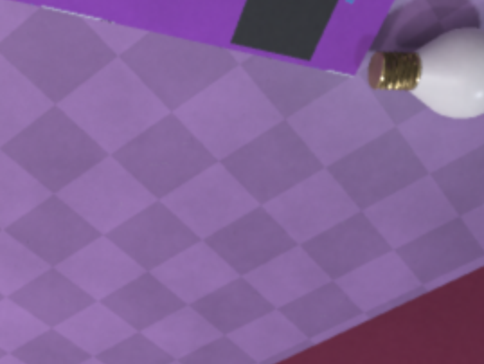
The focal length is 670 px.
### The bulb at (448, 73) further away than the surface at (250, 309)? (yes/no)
No

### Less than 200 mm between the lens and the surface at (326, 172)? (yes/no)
No

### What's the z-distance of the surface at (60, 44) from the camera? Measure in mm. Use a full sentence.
The range from the camera to the surface at (60, 44) is 293 mm.

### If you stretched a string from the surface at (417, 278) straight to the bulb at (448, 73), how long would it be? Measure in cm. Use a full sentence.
The 3D distance between the surface at (417, 278) and the bulb at (448, 73) comes to 16.9 cm.

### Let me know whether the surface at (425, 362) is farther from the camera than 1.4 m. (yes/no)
No

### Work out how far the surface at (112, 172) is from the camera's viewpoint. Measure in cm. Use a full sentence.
The camera sees the surface at (112, 172) at a depth of 34.3 cm.

